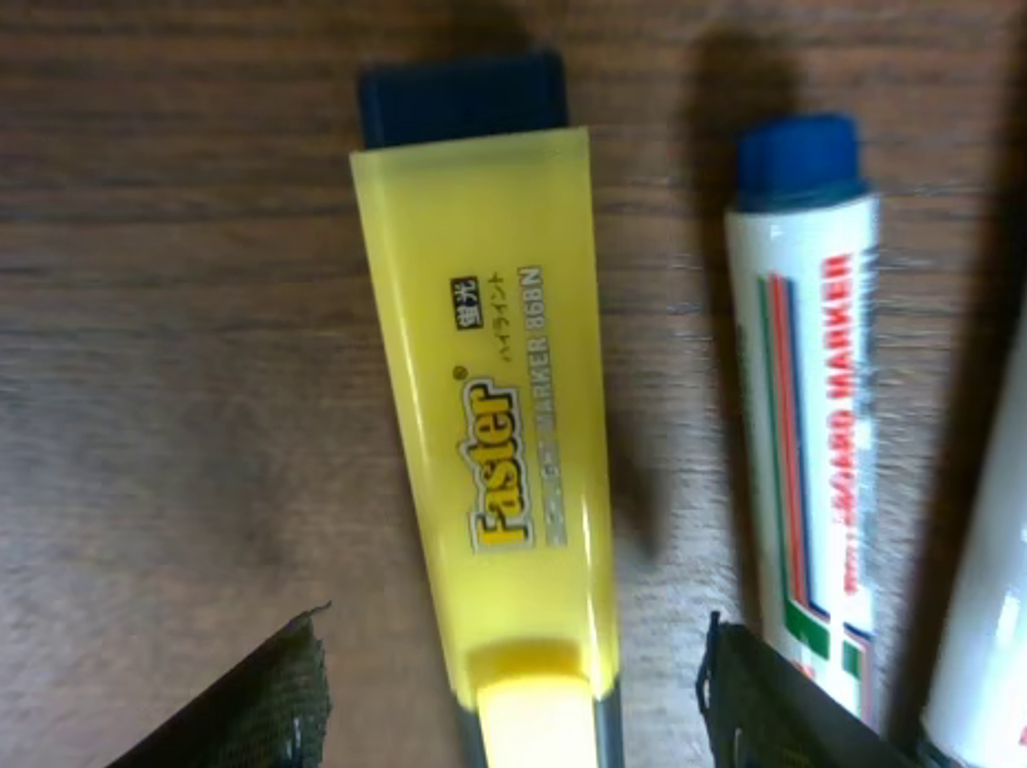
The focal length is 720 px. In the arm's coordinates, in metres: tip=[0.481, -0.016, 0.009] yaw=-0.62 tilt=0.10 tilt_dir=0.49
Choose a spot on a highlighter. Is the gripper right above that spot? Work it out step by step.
Highlighter: pixel (469, 164)
Spot straight below the gripper: (517, 653)
Offset right in the image ≈ -0.005 m
Offset up in the image ≈ 0.062 m
Image right, in the arm's axes = (cos(yaw), sin(yaw)) = (cos(-0.62), sin(-0.62)) = (0.814, -0.581)
Image up, in the arm's axes = (-sin(yaw), cos(yaw)) = (0.581, 0.814)
Move = offset right · image right + offset up · image up = -0.005 · (0.814, -0.581) + 0.062 · (0.581, 0.814) = (0.032, 0.053) m
Goal = tip + move = (0.481, -0.016) + (0.032, 0.053) = (0.513, 0.037) m
Length of the move = √(0.032² + 0.053²) = 0.062 m
Lined up (within 0.02 m)? 0.062 ≥ 0.02, so no
